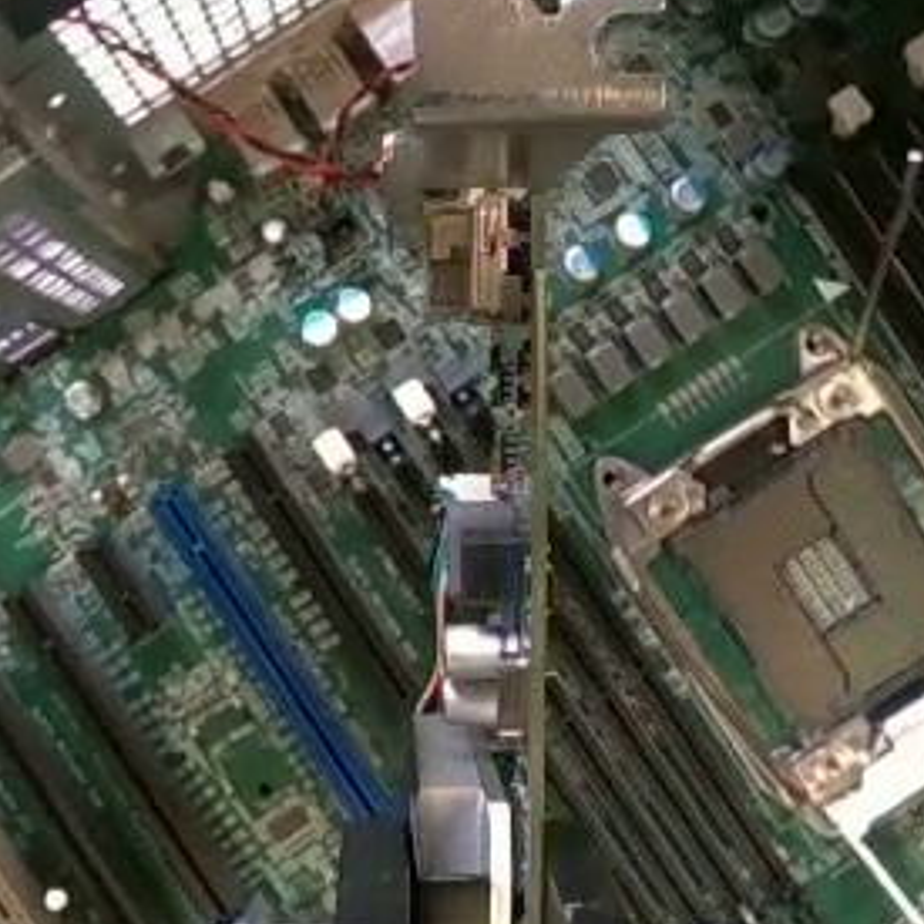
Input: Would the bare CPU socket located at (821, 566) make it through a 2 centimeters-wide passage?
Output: No.
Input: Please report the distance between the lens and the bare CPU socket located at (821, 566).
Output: 30.2 centimeters, roughly.
